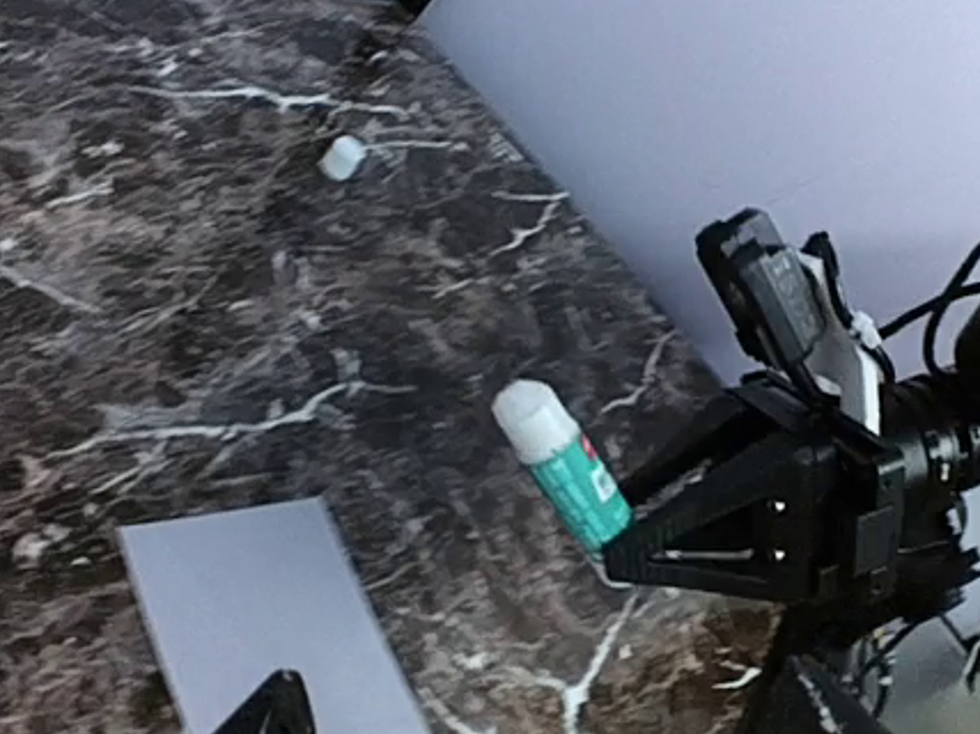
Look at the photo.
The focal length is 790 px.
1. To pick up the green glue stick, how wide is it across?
0.9 inches
